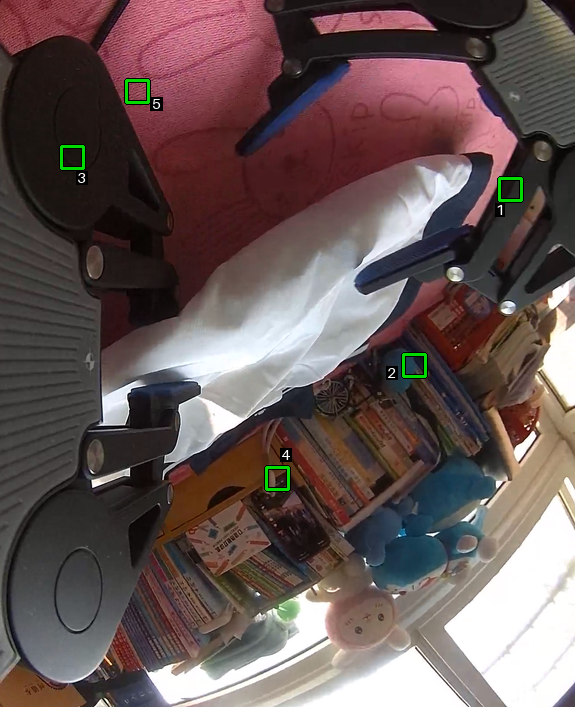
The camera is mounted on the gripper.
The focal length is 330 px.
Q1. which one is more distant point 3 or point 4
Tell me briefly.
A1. Point 4 sits farther back.

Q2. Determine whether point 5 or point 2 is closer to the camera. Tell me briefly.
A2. Looks like point 5.

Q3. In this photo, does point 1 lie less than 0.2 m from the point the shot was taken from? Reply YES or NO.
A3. YES

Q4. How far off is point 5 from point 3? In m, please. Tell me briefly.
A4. I get 0.077 m.

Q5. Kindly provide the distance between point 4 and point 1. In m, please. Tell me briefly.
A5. roughly 0.545 m

